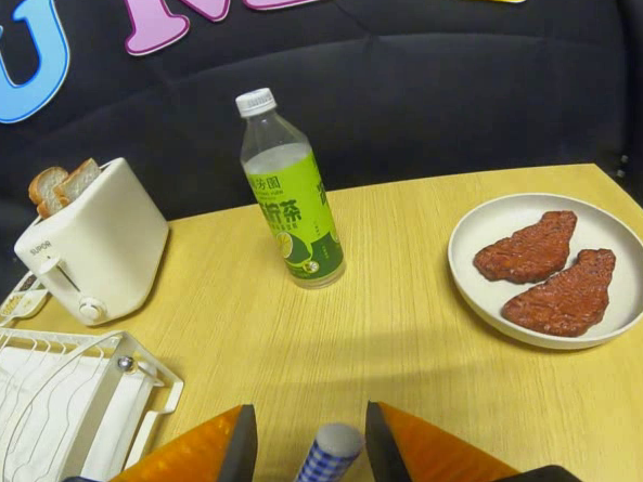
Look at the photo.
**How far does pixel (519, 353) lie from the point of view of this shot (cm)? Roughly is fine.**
around 22 cm

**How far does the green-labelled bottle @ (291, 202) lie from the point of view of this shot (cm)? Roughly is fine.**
around 28 cm

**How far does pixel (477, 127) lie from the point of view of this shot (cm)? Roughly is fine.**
around 53 cm

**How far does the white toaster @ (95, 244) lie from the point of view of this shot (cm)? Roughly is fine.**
around 33 cm

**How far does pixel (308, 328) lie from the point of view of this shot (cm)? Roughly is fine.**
around 30 cm

